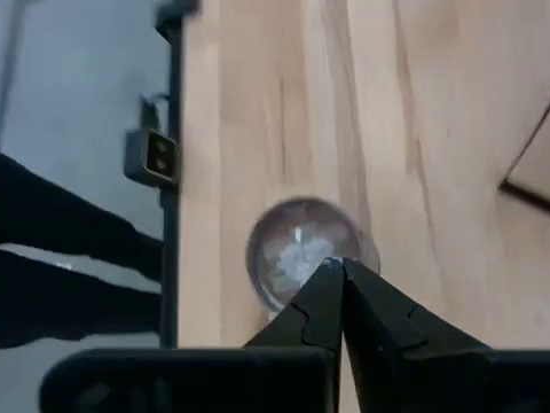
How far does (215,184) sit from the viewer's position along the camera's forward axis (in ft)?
1.223

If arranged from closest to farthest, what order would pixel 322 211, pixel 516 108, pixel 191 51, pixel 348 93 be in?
pixel 322 211, pixel 516 108, pixel 348 93, pixel 191 51

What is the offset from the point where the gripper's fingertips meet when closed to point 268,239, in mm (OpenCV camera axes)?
(-22, 2, 136)

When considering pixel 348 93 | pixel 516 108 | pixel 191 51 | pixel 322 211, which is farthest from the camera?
pixel 191 51

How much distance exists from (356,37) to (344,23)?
2.2cm

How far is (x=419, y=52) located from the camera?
32.0 cm

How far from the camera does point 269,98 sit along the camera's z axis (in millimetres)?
371

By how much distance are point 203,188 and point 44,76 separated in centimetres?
203.6

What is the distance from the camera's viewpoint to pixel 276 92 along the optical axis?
37.0 cm

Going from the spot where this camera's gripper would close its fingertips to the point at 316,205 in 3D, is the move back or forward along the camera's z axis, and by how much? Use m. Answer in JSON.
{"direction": "forward", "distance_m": 0.131}

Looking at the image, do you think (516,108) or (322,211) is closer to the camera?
(322,211)

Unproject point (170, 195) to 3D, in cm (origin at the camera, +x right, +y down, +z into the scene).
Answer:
(-10.5, -1.1, 38.4)

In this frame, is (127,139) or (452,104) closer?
(452,104)

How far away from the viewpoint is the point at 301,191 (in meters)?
0.334

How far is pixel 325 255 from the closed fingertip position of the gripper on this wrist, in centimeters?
12.9

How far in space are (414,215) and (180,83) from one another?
294mm

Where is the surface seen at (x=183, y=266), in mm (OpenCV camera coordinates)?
(-87, 58, 365)

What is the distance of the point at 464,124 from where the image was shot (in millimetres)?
292

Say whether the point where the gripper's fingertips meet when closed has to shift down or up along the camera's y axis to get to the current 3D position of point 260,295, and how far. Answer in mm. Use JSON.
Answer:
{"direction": "down", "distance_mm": 36}

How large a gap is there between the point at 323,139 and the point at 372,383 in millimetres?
285

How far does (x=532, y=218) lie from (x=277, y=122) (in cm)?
23.2

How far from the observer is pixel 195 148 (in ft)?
1.290

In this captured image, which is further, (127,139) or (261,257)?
(127,139)

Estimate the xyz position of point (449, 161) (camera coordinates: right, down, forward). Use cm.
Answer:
(14.2, -3.7, 29.0)

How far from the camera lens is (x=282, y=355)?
3.4 cm

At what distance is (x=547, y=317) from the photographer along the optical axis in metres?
0.240

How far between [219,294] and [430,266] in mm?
186
